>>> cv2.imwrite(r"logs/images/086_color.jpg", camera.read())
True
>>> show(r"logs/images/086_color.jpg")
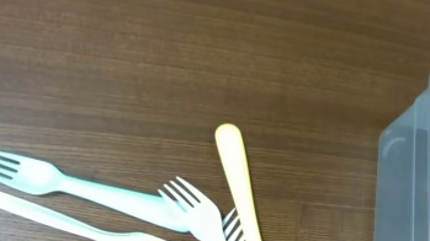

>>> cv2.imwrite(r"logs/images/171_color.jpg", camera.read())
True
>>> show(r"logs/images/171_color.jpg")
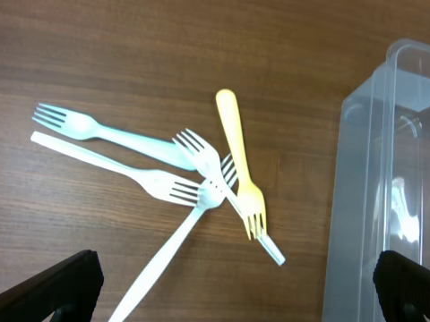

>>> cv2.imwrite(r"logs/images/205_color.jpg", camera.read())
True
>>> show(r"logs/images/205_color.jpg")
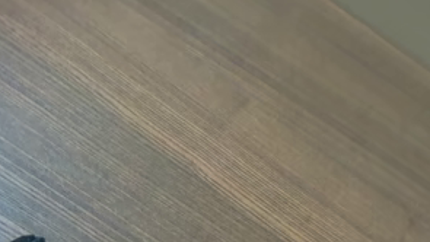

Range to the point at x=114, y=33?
15.0 in
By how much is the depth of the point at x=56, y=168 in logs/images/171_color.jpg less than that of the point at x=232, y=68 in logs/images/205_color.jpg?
5.2 in
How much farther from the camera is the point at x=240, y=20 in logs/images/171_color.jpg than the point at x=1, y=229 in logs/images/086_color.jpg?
2.2 in
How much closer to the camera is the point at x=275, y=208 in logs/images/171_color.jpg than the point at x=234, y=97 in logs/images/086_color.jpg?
2.3 in
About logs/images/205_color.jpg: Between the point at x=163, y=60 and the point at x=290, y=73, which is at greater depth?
the point at x=290, y=73
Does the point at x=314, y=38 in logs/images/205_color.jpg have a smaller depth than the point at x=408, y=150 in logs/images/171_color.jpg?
no
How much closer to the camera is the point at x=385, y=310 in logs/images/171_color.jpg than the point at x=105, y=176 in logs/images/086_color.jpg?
9.1 in
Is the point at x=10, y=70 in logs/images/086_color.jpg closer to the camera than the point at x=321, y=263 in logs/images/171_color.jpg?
no
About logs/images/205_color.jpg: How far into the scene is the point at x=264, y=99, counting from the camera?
15.9 in
